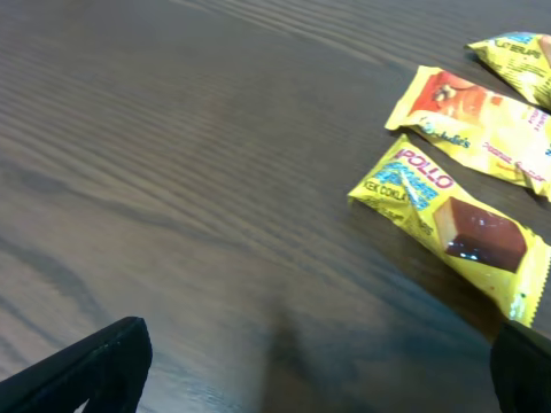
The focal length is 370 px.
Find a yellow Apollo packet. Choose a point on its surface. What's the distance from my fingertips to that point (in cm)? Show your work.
Where the fingertips would meet: pixel (314, 338), depth ≈ 9.5 cm
Yellow Apollo packet: pixel (490, 248), depth ≈ 18.4 cm
Ahead = object depth - fingertip depth = 18.4 - 9.5 = 8.9 cm
Right of the fingertips ≈ 8.6 cm
Down from the fingertips ≈ -1.3 cm
Straight-line distance = sqrt(ahead^2 + right^2 + down^2) = sqrt(8.9^2 + 8.6^2 + (-1.3)^2) = 12.4 cm
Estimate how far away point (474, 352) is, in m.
0.18
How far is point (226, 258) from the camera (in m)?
0.20
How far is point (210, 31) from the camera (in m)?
0.30
